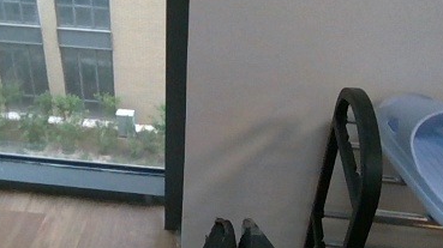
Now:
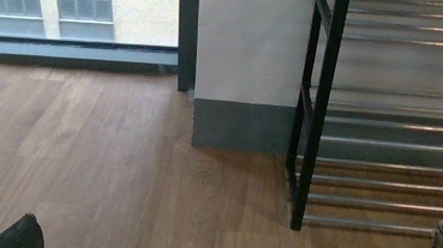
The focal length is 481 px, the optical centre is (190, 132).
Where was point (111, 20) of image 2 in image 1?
[109, 28]
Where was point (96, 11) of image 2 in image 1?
[94, 17]
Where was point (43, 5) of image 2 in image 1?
[41, 13]
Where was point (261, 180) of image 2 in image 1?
hidden
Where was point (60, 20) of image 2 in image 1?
[59, 29]
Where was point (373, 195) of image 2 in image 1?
hidden
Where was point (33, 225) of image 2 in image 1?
on the gripper
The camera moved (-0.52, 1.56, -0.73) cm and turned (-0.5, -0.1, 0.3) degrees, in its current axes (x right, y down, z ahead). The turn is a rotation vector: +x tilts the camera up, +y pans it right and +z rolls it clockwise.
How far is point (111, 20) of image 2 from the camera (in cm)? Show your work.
In image 1: (109, 28)
Lens distortion: small
With the camera's turn undone = (109, 28) rotated by (0.5, 0.1, -0.3) degrees = (109, 24)
Parallax in y = 24 − 20 = 4 px, too small to triangulate
Estimated depth ≈ 146.1 cm
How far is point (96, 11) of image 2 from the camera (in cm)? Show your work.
In image 1: (94, 17)
Lens distortion: small
With the camera's turn undone = (94, 17) rotated by (0.5, 0.1, -0.3) degrees = (94, 13)
Parallax in x = 94 − 96 = -2 px, too small to triangulate
Estimated depth ≈ 145.0 cm
